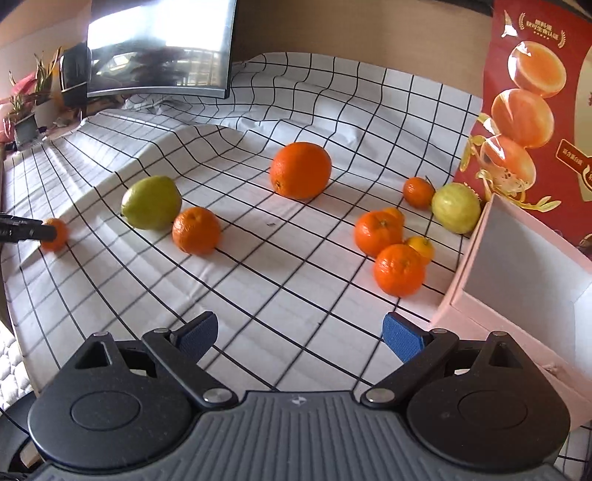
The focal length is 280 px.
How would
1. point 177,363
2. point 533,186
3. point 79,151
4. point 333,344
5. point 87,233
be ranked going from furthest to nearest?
1. point 79,151
2. point 87,233
3. point 533,186
4. point 333,344
5. point 177,363

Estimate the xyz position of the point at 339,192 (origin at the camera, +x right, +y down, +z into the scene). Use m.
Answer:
(0.052, -0.076, 0.360)

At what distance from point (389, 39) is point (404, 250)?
0.351 metres

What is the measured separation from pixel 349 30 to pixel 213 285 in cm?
44.3

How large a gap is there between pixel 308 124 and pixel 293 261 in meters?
0.268

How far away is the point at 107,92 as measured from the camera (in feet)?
1.894

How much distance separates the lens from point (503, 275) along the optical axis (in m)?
0.261

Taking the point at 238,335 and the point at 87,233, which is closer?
the point at 238,335

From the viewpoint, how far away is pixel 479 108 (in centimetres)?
30.8

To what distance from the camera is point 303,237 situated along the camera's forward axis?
0.291m

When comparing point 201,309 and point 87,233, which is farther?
point 87,233

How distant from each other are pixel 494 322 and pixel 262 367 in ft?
0.546

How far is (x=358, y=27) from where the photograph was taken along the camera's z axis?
0.337 m

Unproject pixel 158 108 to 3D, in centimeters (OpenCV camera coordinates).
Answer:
(-34.6, -34.5, 54.5)

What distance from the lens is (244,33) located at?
1.430 feet

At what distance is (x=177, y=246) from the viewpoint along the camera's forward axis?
10.58 inches

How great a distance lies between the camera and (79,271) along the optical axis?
0.230 m

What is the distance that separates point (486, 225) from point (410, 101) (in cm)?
26.2

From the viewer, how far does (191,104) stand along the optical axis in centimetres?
54.2

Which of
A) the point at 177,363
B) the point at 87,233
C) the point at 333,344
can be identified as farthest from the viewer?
the point at 87,233

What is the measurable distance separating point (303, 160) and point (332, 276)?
0.136 m

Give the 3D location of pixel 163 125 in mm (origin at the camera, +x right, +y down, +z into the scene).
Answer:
(-241, -218, 408)

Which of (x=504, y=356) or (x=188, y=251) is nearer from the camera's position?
(x=504, y=356)
